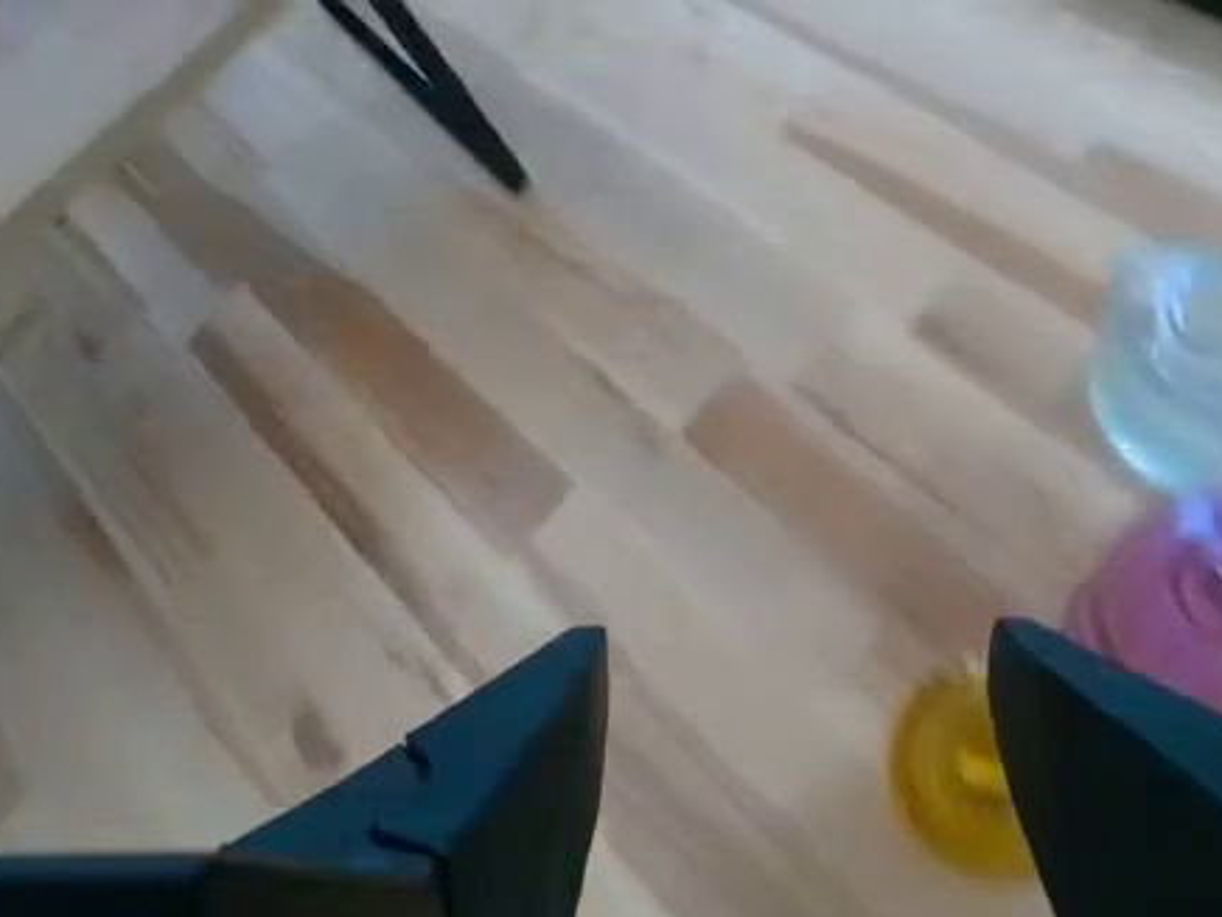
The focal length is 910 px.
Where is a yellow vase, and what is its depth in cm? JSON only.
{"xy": [951, 783], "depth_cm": 29.5}
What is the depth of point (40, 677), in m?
0.427
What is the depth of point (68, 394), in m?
0.481
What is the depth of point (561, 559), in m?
0.375
